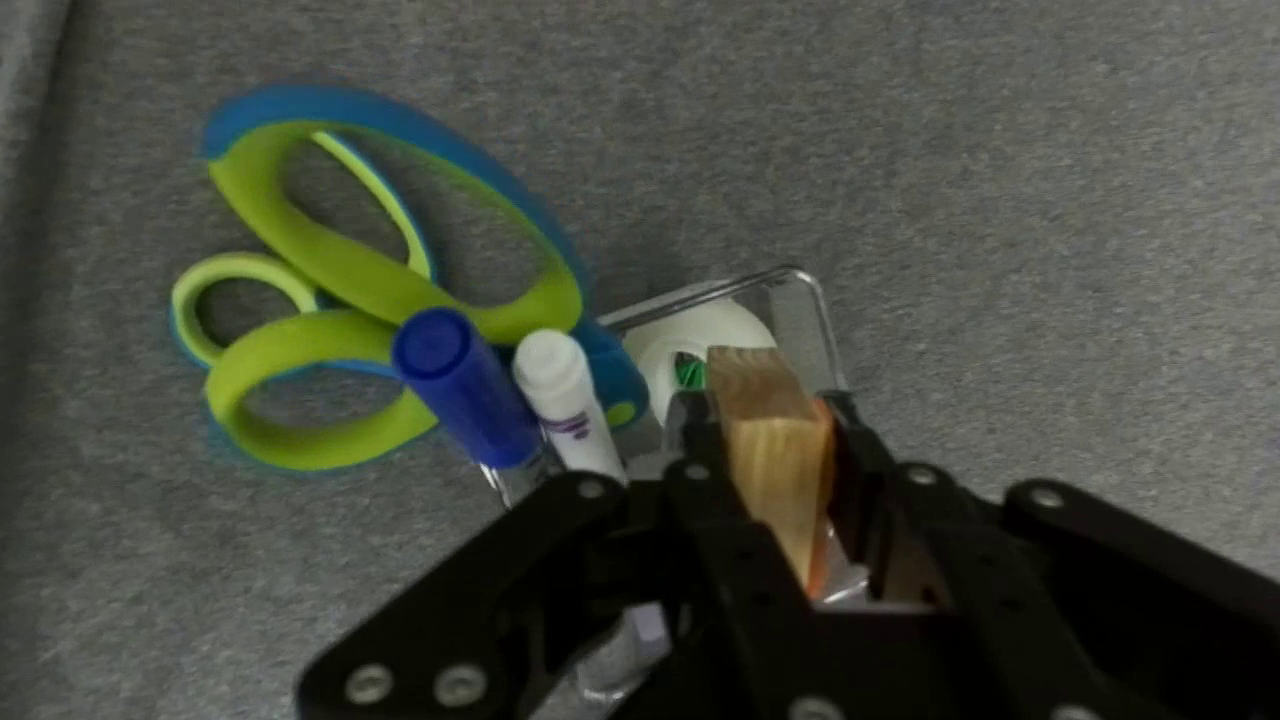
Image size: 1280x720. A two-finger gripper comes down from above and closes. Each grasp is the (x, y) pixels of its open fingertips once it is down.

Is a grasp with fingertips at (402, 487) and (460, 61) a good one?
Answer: Yes

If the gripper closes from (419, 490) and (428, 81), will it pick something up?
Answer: Yes

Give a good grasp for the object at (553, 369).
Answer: [[212, 263], [645, 373]]

